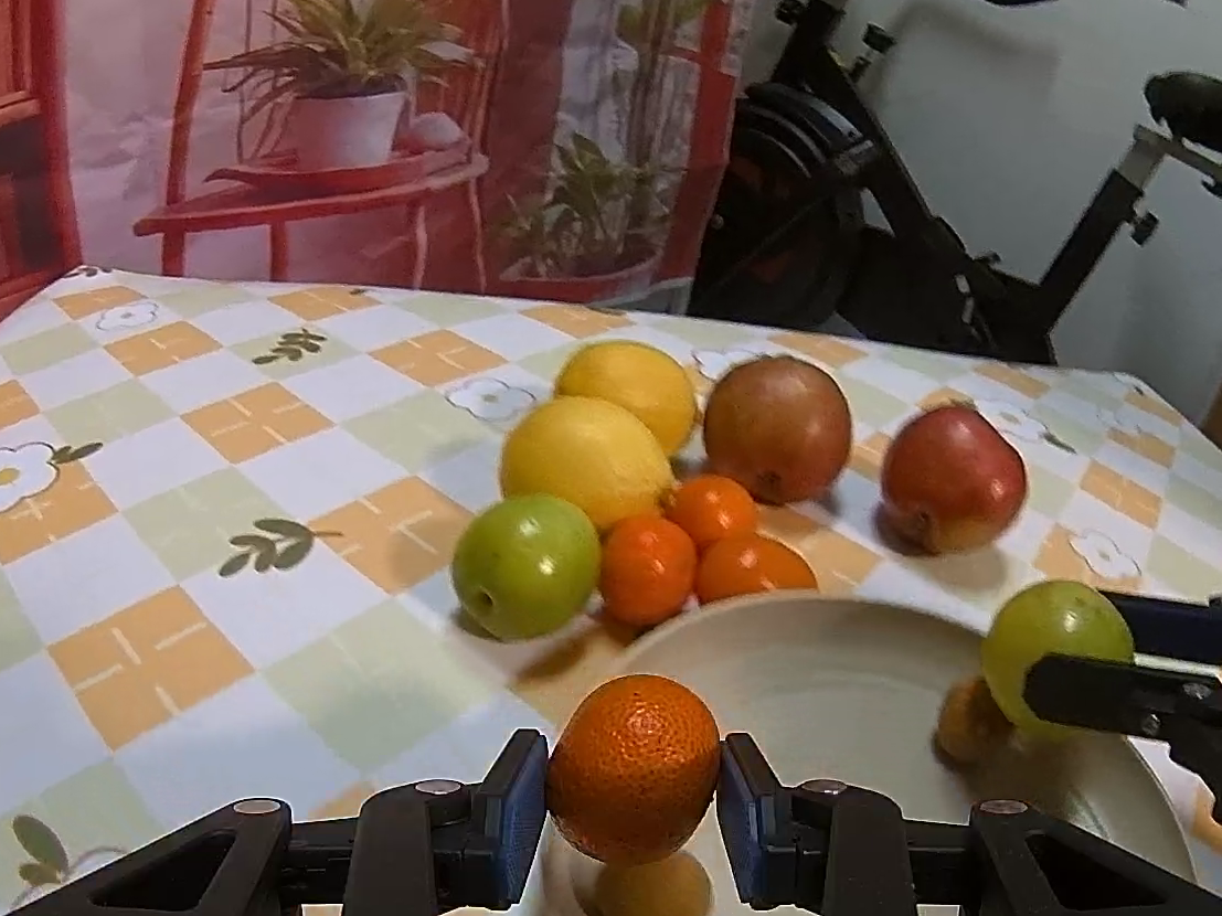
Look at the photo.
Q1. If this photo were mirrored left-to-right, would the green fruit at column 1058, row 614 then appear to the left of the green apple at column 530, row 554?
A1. yes

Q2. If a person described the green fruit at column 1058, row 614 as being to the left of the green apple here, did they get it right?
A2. no

